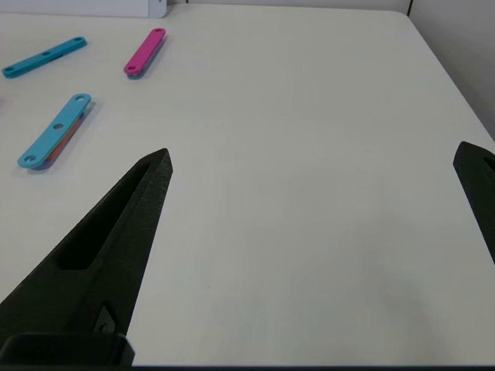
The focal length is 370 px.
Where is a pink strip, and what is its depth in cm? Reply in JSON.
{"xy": [145, 52], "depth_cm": 47.4}
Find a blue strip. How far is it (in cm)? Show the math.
Location: (69, 46)
Edges: (4, 75), (85, 40)
Size in pixels = √((85 − 4)² + (75 − 40)²) = 88 px
Real size ≈ 11.2 cm
Distance = focal length × real size ÷ size in pixels = 370 × 11.2 ÷ 88 = 47.1 cm
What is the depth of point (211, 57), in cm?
49.5
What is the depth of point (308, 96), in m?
0.433
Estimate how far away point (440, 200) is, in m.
0.312
